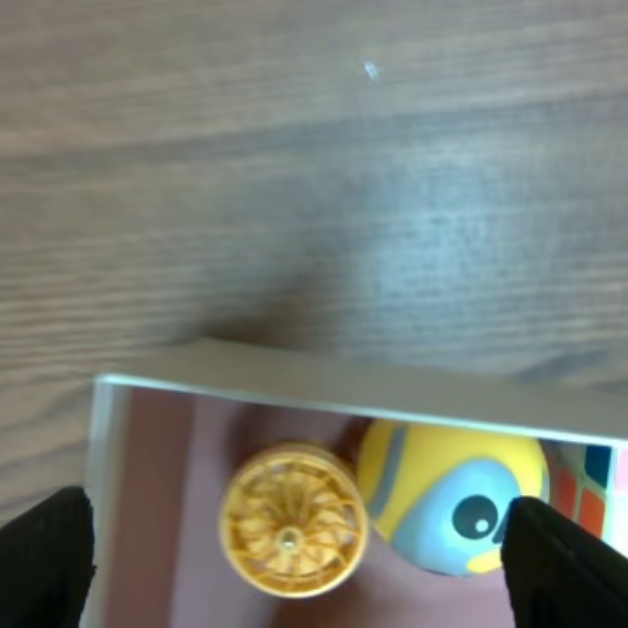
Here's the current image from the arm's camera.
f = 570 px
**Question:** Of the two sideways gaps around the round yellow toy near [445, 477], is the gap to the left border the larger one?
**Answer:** Yes

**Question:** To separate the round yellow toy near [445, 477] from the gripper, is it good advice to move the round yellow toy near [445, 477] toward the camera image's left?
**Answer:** No

